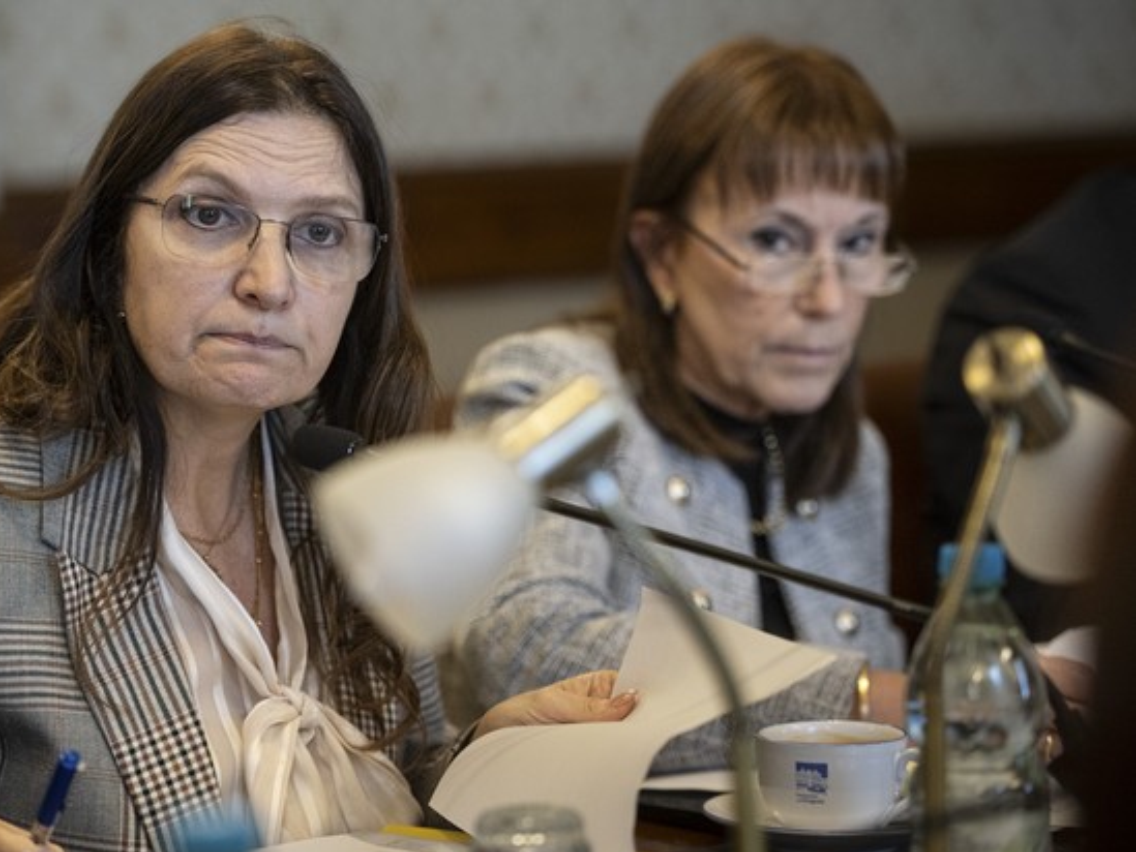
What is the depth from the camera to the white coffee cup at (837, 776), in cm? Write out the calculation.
Opposite edges: (758, 776), (911, 776)
Actual size parallel to the image plane ≈ 7.4 cm
Size in the image = 911 − 758 = 153 px
Focal length ≈ 8180 px
Depth = focal length × actual size ÷ size in the image = 8180 × 7.4 ÷ 153 = 395.6 cm
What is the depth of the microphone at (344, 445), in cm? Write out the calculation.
Opposite edges: (291, 436), (910, 621)
Actual size parallel to the image plane ≈ 31.3 cm
Size in the image = √((910 − 291)² + (621 − 436)²) = 646 px
Depth = focal length × actual size ÷ size in the image = 8180 × 31.3 ÷ 646 = 396.3 cm
